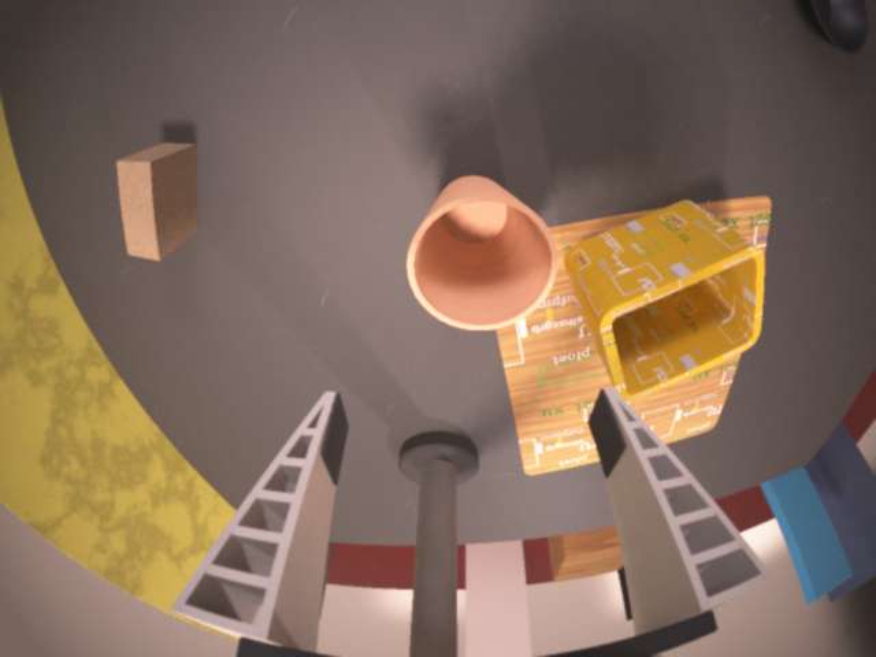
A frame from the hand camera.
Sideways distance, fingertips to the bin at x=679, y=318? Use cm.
right: 18.0 cm
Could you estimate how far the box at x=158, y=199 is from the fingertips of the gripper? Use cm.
23.7 cm
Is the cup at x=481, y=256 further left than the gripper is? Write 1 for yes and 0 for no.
0
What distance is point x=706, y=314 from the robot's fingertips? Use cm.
23.9 cm
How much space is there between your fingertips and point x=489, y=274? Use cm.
12.8 cm
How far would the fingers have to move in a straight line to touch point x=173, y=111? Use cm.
28.9 cm
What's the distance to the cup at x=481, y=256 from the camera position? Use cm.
24.2 cm
